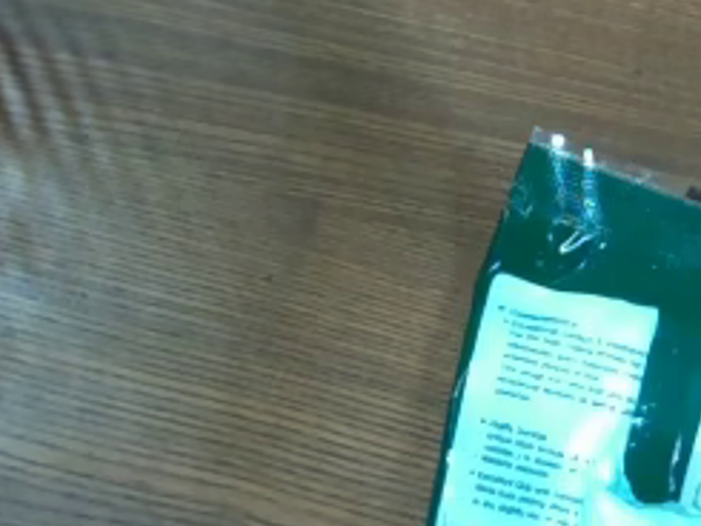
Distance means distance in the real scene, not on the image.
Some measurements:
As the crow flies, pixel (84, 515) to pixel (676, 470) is 17.1cm.
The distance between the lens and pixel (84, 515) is 27.1cm.
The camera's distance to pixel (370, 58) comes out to 30.3cm.
